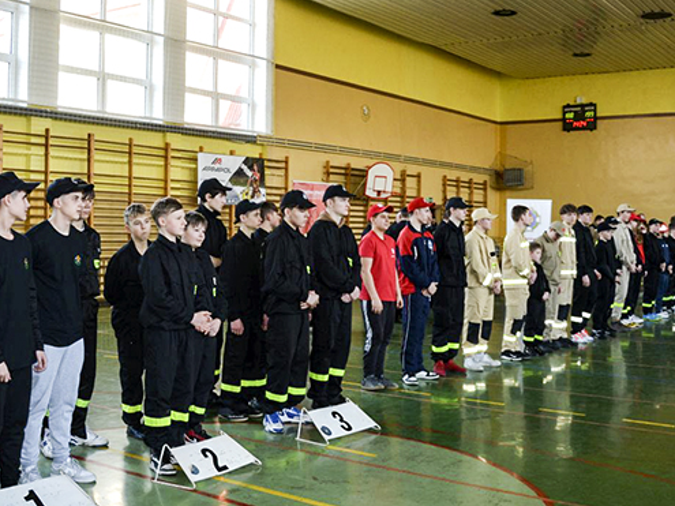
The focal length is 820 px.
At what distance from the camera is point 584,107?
88.6 ft

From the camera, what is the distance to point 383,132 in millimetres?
22624

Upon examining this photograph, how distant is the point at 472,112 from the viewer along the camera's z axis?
88.0 ft

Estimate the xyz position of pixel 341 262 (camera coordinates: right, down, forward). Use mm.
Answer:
(37, 85, 7381)

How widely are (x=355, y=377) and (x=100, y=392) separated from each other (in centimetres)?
289

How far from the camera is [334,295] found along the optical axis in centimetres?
736

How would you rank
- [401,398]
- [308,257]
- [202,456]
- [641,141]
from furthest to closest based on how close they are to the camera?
[641,141]
[401,398]
[308,257]
[202,456]

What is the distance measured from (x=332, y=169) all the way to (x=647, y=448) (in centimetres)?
1488

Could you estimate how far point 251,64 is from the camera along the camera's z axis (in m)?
18.7

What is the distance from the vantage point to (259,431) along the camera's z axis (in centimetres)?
688

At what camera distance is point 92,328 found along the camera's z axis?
6537mm

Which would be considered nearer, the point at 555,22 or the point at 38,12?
the point at 38,12

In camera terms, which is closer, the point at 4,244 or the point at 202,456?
the point at 4,244

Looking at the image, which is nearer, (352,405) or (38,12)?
(352,405)

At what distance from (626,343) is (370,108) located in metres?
11.4

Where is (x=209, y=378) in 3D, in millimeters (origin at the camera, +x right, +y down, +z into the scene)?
(-967, 945, 6164)

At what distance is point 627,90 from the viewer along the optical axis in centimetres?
2647

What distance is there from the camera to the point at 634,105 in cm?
2635

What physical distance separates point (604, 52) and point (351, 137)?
27.2 ft

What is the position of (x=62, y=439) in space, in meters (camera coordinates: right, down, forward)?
(-1.80, 1.22, 5.34)

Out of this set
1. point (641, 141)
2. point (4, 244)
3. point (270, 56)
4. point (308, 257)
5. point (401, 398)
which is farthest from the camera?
point (641, 141)

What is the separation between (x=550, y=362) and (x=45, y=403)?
7.28 metres

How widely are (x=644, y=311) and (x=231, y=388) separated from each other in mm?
11407
